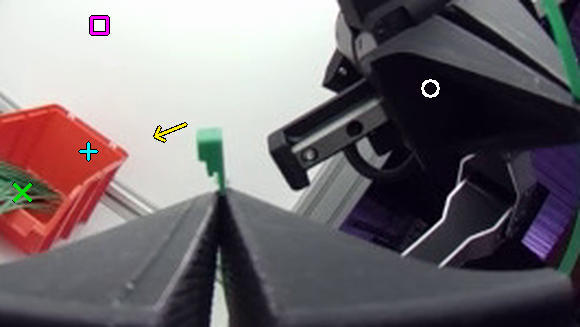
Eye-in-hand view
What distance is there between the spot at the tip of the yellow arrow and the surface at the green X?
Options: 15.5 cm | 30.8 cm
30.8 cm
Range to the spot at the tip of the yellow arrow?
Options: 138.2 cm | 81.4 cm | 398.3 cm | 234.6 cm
81.4 cm
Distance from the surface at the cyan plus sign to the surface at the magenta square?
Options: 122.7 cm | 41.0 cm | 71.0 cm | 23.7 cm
23.7 cm
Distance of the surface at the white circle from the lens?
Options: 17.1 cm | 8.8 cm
17.1 cm
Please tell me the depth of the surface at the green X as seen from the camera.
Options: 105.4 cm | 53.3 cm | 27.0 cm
53.3 cm
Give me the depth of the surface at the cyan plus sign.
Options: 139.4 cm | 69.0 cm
69.0 cm
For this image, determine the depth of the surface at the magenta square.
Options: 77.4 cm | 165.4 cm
77.4 cm
